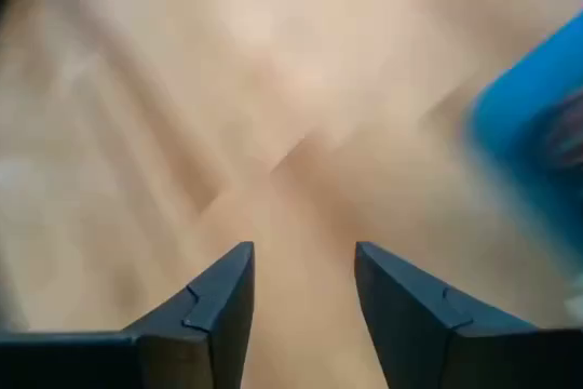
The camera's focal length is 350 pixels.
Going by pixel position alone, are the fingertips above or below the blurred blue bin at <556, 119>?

Below

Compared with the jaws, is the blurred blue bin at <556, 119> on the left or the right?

right

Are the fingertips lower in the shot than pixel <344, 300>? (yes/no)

No

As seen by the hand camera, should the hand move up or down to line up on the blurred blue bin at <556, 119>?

up

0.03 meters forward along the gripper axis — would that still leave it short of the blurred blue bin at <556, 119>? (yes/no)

Yes

